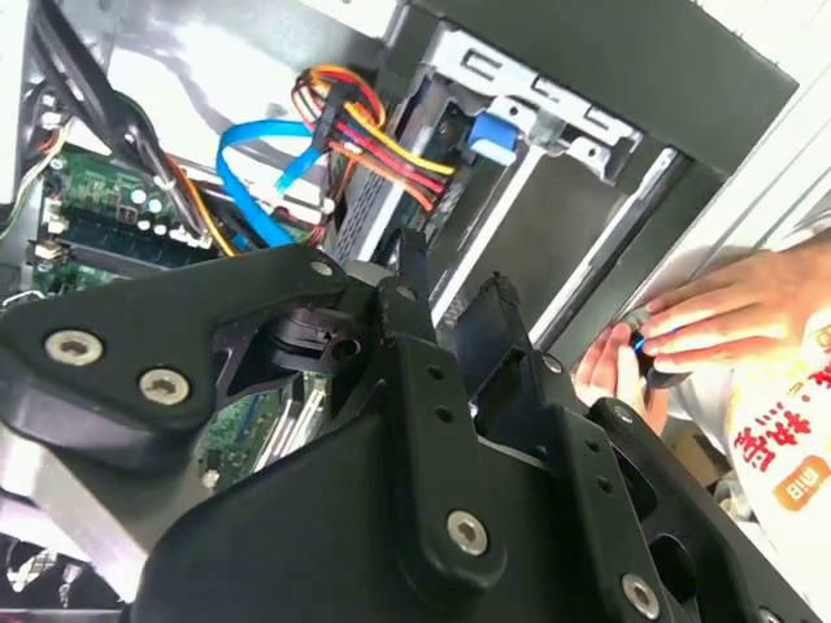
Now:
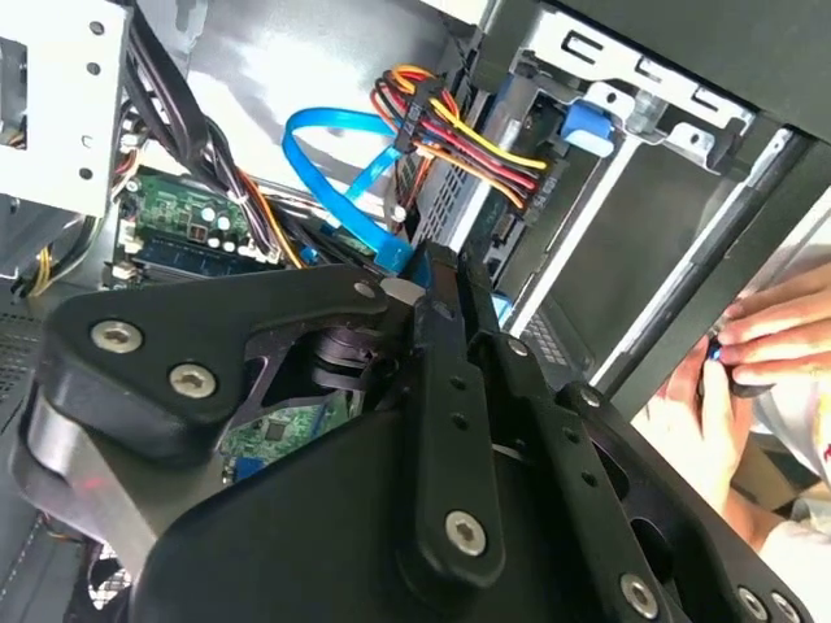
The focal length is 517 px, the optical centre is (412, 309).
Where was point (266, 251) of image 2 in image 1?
[197, 236]
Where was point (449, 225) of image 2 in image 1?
[368, 222]
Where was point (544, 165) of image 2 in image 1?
[452, 171]
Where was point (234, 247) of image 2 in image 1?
[165, 230]
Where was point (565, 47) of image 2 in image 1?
[465, 64]
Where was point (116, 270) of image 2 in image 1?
[39, 249]
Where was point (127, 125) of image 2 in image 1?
[49, 101]
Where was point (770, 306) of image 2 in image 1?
[686, 300]
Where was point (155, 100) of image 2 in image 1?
[71, 83]
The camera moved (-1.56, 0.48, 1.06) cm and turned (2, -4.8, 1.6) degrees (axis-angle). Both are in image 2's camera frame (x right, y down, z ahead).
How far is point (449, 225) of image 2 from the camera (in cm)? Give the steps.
In image 1: (368, 222)
Lens distortion: small
Corrected for the turn = (368, 222) rotated by (-2, 4.8, -1.6) degrees = (409, 241)
Shift in x = 409 - 449 = -40 px
Pixels from centre = 409 - 412 = -3 px
Depth = (focal length * move right - pixels from centre * move ahead) / shift = (517 * (-1.56) - (-3) * 1.06) / (-40) = (-806.52 - (-3.18)) / (-40) = -803.34 / (-40) = 20.1 cm
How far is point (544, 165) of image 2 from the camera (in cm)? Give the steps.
In image 1: (452, 171)
Lens distortion: small
Corrected for the turn = (452, 171) rotated by (-2, 4.8, -1.6) degrees = (492, 187)
Shift in x = 492 - 544 = -52 px
Pixels from centre = 492 - 412 = 80 px
Depth = (focal length * move right - pixels from centre * move ahead) / shift = (517 * (-1.56) - 80 * 1.06) / (-52) = (-806.52 - 84.8) / (-52) = -891.32 / (-52) = 17.1 cm
